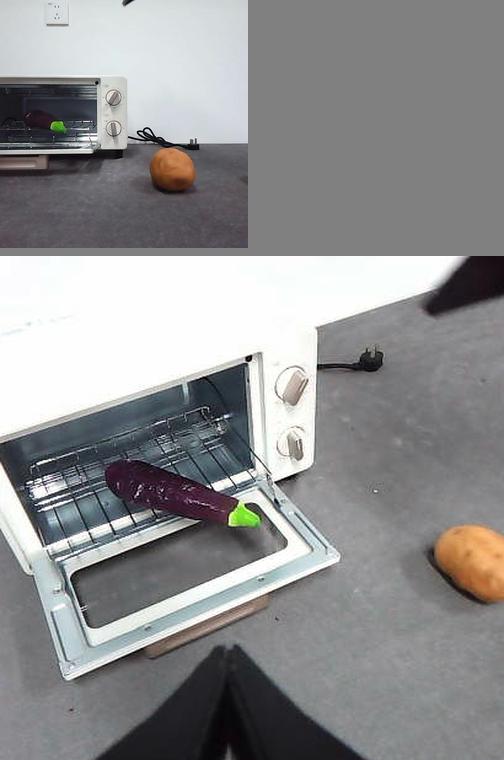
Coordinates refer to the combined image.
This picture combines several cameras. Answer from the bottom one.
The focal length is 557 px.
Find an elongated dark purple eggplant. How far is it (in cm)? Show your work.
Pixel: (171, 492)
Edge pixels: (104, 472), (260, 520)
Apparent size = √((260 − 104)² + (520 − 472)²) = 163 px
True size ≈ 17.3 cm
Depth = focal length × true size ÷ apparent size = 557 × 17.3 ÷ 163 = 59.1 cm
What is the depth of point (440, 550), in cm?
57.5
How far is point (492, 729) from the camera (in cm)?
47.6
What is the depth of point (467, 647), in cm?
53.2
